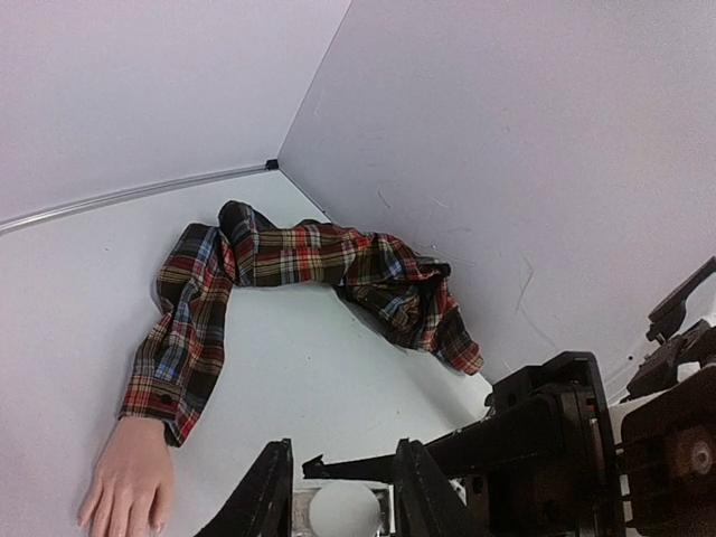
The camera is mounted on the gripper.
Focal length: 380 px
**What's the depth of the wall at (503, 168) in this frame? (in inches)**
24.1

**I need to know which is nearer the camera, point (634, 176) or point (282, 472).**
point (282, 472)

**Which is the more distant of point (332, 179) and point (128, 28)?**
point (332, 179)

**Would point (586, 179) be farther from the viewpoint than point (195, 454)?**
yes

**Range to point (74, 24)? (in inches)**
14.1

